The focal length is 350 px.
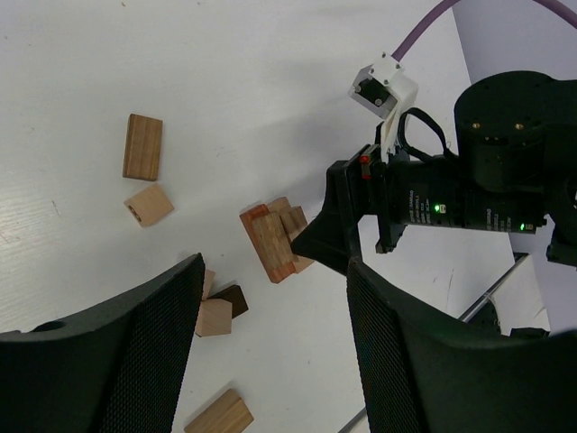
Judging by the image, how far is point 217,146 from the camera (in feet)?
1.275

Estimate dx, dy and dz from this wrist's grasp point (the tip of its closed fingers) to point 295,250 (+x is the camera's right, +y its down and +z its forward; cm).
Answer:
(1.4, 1.3, 19.9)

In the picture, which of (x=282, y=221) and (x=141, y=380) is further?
(x=282, y=221)

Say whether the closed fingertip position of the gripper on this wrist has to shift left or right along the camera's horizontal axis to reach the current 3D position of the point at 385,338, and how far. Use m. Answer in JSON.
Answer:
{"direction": "right", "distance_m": 0.030}

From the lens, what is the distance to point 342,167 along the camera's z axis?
263 mm

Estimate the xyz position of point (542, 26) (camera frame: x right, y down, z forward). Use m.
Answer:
(0.439, -0.331, 0.602)

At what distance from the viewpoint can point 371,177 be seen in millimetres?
284

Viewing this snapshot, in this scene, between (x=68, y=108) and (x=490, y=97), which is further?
(x=68, y=108)

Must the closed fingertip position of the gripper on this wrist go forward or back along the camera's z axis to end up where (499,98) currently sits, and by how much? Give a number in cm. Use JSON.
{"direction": "forward", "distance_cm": 5.7}

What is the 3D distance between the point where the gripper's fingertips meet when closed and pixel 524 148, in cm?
16.0

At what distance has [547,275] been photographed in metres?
0.754

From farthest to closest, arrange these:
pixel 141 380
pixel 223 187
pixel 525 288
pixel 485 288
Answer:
pixel 525 288 > pixel 485 288 > pixel 223 187 > pixel 141 380

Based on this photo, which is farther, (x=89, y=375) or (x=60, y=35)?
(x=60, y=35)

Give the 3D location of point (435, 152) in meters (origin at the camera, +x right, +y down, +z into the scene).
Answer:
(0.255, -0.115, 0.607)

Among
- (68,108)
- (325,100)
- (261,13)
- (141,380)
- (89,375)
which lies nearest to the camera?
(89,375)

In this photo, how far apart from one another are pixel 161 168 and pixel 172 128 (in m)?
0.044

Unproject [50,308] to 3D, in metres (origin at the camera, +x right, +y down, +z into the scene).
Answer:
(-0.201, 0.076, 0.297)

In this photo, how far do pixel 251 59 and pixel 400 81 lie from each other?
21.7 cm

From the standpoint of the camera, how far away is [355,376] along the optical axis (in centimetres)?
48.1

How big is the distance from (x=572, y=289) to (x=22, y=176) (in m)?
0.945

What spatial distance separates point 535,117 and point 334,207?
14.3cm

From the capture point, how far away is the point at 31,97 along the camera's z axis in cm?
29.8

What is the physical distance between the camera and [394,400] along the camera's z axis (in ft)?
0.264

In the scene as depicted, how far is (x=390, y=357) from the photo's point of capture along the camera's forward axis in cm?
8.3

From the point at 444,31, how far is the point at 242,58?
1.455 ft

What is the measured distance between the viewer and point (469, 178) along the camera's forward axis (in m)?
0.243

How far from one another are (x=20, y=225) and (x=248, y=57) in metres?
0.292
